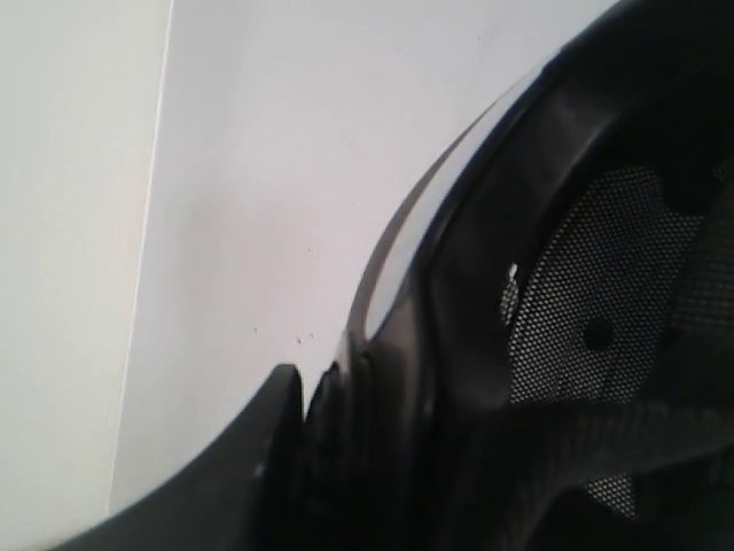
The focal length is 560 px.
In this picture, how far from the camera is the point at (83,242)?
102.6 cm
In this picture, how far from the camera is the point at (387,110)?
80.2 cm
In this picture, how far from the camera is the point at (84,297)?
105.1 cm
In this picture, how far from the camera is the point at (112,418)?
114.9 cm
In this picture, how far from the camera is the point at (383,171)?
80.4 cm
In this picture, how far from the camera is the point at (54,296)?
101.4 cm
